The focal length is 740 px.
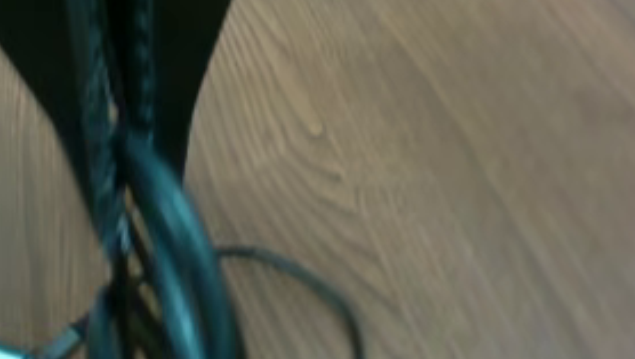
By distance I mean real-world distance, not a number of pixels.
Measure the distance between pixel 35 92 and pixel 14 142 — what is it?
0.394 m

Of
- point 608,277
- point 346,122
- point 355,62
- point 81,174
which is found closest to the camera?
point 81,174

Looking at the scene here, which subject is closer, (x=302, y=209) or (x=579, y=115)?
(x=302, y=209)

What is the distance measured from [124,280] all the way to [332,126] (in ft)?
1.229

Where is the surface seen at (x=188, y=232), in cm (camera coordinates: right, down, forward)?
(-2.2, 0.9, 12.6)

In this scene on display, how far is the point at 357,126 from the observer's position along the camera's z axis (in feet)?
1.696

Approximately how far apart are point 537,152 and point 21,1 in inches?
17.97

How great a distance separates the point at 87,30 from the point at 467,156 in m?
0.420

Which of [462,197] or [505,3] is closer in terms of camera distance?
[462,197]

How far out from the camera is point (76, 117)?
119 millimetres

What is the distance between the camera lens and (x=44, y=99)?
114 millimetres

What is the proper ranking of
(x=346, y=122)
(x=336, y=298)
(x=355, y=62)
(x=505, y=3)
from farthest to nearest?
(x=505, y=3) → (x=355, y=62) → (x=346, y=122) → (x=336, y=298)

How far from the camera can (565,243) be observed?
47.6cm

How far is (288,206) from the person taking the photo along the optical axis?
46.8 cm

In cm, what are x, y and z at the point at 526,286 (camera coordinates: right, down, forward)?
(11.4, 6.1, 45.3)

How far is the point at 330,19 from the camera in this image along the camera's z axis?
587 mm

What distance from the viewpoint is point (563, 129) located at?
1.761 feet

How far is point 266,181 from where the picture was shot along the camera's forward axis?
0.479 meters

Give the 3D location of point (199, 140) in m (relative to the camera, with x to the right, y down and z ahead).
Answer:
(-0.079, -0.026, 0.495)

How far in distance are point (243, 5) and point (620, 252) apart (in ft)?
1.029

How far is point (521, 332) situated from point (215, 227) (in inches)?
7.06

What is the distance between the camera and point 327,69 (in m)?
0.551
